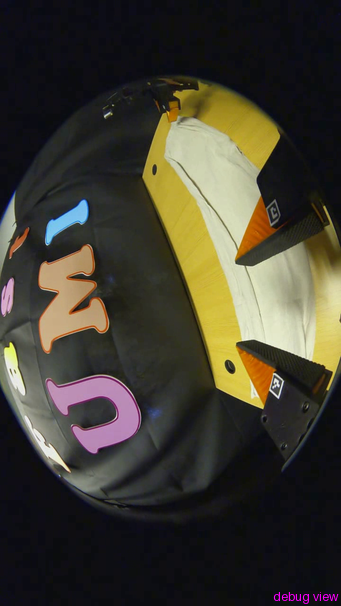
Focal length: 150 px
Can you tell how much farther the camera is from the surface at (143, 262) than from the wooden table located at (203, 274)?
Around 7.3 centimetres
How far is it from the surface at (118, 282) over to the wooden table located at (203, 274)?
Around 31.1 centimetres
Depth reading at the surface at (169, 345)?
Around 48.5 centimetres
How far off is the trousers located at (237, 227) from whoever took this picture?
Around 26.6 centimetres
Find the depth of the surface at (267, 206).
Around 6.3 centimetres
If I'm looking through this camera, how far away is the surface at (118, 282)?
Around 46.7 centimetres
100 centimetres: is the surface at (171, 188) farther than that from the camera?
No
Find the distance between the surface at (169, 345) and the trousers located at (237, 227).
Around 40.9 centimetres
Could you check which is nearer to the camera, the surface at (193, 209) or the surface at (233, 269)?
The surface at (233, 269)
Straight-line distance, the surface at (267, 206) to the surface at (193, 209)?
Around 38.6 centimetres
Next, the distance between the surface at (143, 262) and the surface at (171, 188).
Around 31.1 centimetres
